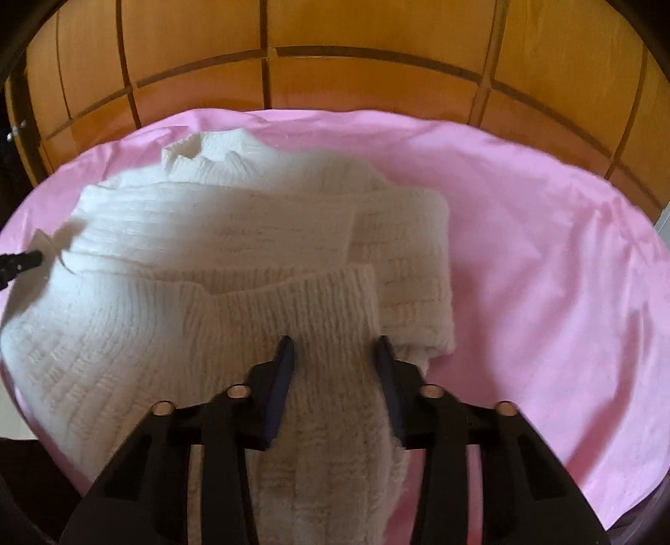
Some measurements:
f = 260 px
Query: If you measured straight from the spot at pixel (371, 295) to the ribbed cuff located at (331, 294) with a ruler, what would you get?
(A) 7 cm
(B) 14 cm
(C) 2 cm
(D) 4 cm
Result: (C)
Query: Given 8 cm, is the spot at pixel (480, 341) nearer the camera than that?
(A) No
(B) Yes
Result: (A)
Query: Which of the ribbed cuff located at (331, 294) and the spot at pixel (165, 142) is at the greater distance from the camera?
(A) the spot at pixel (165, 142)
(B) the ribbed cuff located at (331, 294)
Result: (A)
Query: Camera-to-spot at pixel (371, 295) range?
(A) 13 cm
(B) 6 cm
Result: (A)
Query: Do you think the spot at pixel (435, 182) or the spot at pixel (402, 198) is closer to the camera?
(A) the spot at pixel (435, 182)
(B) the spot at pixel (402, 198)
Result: (B)
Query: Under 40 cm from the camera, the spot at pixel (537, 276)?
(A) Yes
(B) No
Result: (A)
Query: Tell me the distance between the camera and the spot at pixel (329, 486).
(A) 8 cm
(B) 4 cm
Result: (A)
